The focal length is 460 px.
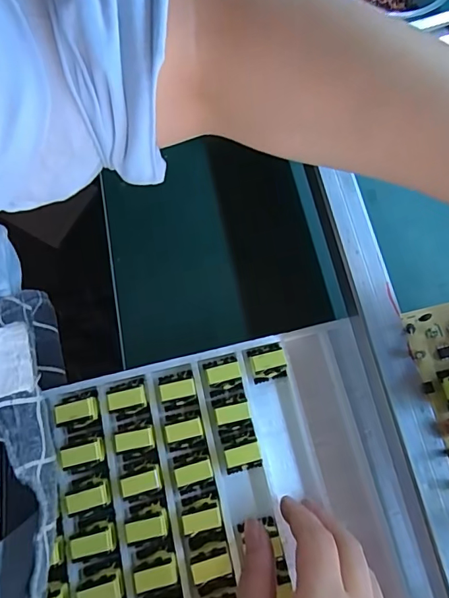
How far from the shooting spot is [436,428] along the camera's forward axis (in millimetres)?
267

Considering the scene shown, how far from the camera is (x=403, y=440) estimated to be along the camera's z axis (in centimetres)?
27.0

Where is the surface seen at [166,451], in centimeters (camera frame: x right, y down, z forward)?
(-3.7, 9.6, 30.7)

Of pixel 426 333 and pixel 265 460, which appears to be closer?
pixel 426 333

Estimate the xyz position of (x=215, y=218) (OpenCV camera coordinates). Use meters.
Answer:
(-0.008, -0.071, 0.387)

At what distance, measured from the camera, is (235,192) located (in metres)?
0.374

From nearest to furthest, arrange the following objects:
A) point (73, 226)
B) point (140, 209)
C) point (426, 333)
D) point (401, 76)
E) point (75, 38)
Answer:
point (75, 38) → point (401, 76) → point (426, 333) → point (140, 209) → point (73, 226)

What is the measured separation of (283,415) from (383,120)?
20.9 centimetres

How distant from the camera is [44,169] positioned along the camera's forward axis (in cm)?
18.9

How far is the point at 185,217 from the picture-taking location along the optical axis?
38.7 centimetres

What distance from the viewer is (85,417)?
297 millimetres

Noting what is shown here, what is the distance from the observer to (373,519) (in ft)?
0.996

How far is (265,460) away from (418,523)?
0.345ft

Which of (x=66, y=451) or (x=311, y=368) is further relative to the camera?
(x=311, y=368)

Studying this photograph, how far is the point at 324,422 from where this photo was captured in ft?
1.054

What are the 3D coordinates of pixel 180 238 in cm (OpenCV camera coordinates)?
(-3.7, -5.4, 39.6)

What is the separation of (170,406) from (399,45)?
24.7 centimetres

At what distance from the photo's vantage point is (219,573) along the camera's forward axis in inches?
10.82

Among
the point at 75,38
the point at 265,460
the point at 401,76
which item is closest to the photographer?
the point at 75,38

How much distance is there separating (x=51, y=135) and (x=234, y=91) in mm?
77

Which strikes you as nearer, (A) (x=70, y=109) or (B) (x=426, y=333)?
(A) (x=70, y=109)

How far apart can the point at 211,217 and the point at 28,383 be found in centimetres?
21.1

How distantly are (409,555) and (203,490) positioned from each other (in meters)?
0.134
